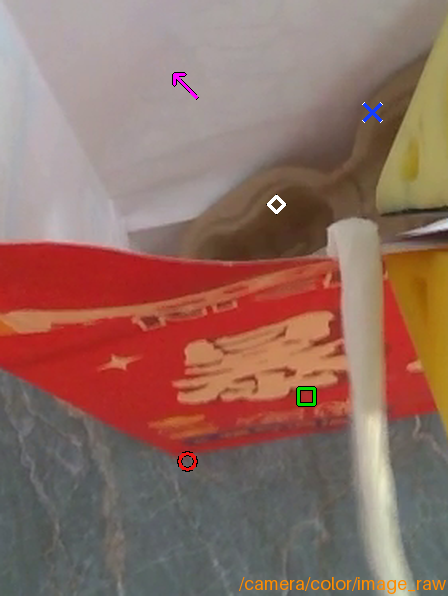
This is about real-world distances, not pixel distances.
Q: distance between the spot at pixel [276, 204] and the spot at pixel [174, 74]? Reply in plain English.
Around 8.4 centimeters, point to point.
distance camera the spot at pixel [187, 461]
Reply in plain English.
It's 33.4 centimeters away.
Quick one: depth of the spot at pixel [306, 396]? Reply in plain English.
23.8 centimeters, roughly.
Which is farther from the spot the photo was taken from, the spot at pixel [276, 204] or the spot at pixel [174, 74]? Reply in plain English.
The spot at pixel [276, 204] sits farther back.
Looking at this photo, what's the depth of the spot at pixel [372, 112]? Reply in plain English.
Close to 25.7 centimeters.
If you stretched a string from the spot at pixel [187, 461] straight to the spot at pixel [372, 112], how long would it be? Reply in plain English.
Roughly 19.6 centimeters in a straight line.
